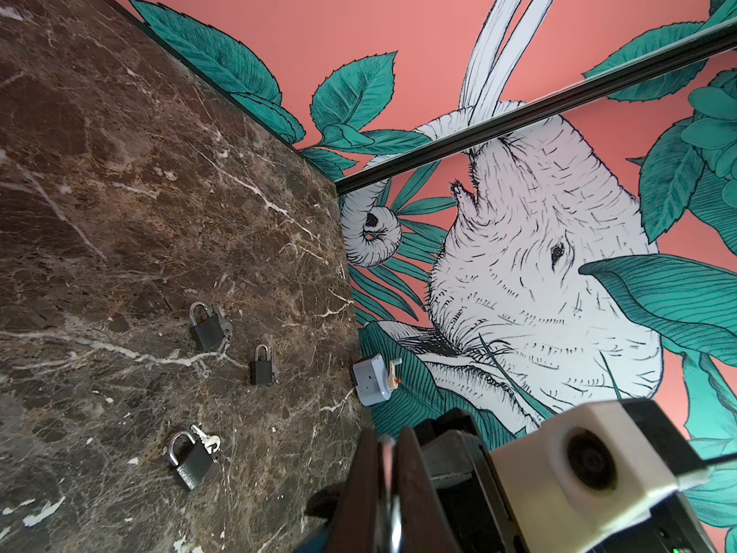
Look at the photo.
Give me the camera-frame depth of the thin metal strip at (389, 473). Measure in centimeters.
7.9 cm
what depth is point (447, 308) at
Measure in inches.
29.4 in
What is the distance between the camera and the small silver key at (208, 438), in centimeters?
34.8 cm
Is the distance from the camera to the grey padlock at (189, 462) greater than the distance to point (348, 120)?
No
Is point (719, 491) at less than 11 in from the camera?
No
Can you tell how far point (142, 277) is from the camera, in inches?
12.8 in
